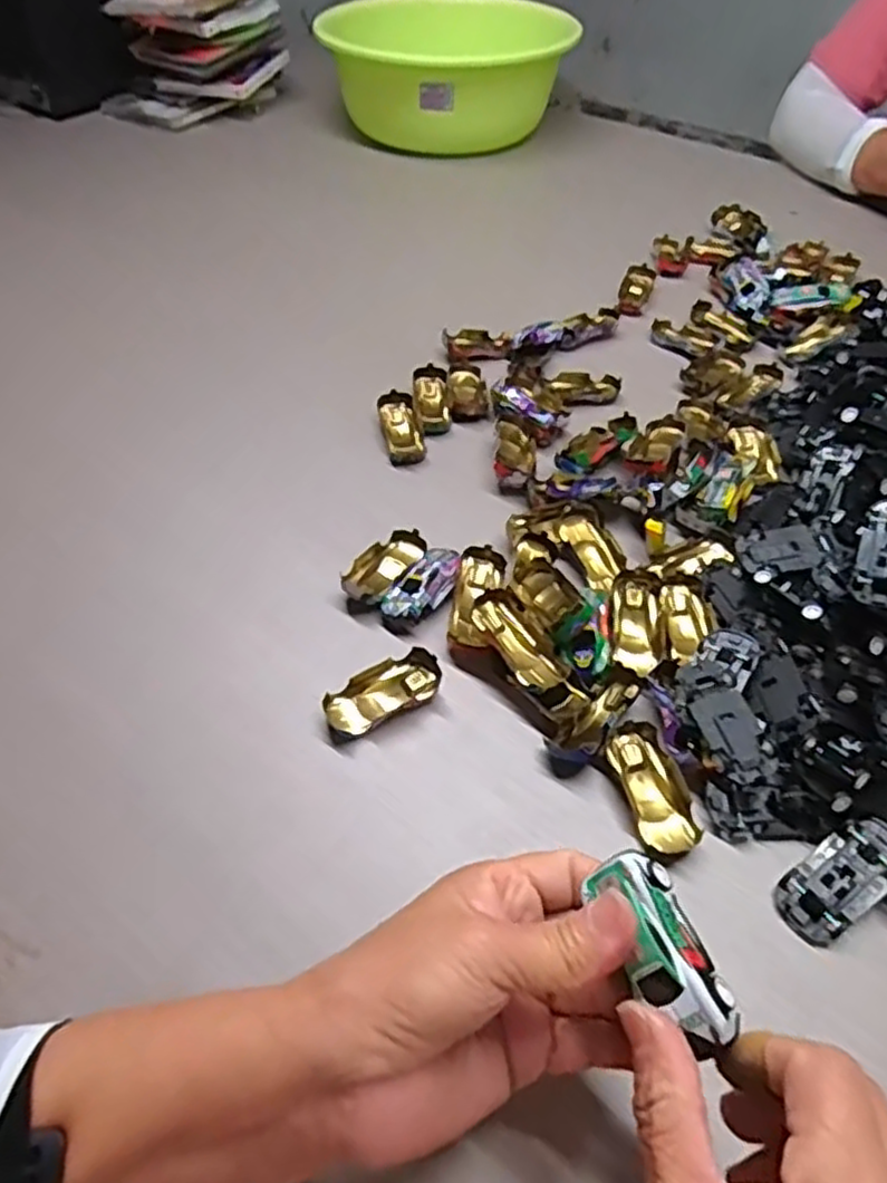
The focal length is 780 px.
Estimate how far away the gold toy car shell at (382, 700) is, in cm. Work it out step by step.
Endpoints: (325, 720), (439, 665)
Real span ≈ 6.8 cm
Span in the image = √((439 - 325)² + (720 - 665)²) = 127 px
Depth = focal length · real span / span in the image = 780 · 6.8 / 127 = 41.8 cm
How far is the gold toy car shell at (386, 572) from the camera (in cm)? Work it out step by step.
Endpoints: (348, 600), (418, 531)
Real span ≈ 6.1 cm
Span in the image = √((418 - 348)² + (600 - 531)²) = 98 px
Depth = focal length · real span / span in the image = 780 · 6.1 / 98 = 48.6 cm
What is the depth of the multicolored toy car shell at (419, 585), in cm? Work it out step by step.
Endpoints: (386, 626), (459, 553)
Real span ≈ 6.2 cm
Span in the image = √((459 - 386)² + (626 - 553)²) = 103 px
Depth = focal length · real span / span in the image = 780 · 6.2 / 103 = 47.0 cm
